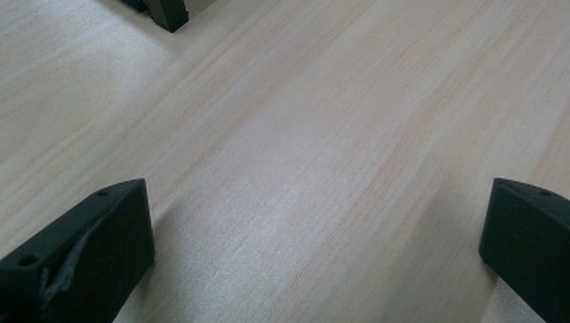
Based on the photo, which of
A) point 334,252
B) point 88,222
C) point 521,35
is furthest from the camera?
point 521,35

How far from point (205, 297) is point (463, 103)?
0.137 m

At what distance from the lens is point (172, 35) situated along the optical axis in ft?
0.580

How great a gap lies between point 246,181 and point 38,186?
0.086 meters

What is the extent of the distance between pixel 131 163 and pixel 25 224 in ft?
0.140

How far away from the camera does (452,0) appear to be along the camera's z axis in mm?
187

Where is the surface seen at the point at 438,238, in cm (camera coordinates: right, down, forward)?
(5.7, 2.9, 12.6)

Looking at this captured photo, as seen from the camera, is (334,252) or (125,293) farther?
(334,252)

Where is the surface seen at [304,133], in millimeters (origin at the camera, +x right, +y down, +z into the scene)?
(9, -12, 149)

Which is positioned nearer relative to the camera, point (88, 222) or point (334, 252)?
point (88, 222)

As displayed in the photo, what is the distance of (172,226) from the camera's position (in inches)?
5.09

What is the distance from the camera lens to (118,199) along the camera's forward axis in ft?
0.263

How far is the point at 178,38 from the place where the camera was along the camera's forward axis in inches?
6.93

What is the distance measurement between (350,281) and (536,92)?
4.87 inches

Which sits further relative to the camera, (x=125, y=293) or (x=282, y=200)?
(x=282, y=200)

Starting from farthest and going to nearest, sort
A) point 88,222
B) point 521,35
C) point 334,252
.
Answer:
1. point 521,35
2. point 334,252
3. point 88,222

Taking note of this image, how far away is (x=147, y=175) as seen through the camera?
13.9cm

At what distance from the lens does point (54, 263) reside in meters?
0.060

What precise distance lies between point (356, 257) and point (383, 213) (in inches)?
0.81

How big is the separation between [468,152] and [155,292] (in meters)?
0.131

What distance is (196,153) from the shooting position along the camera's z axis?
145 millimetres

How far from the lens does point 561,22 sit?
17.8cm

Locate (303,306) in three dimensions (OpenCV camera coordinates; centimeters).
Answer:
(0.6, 5.0, 11.7)
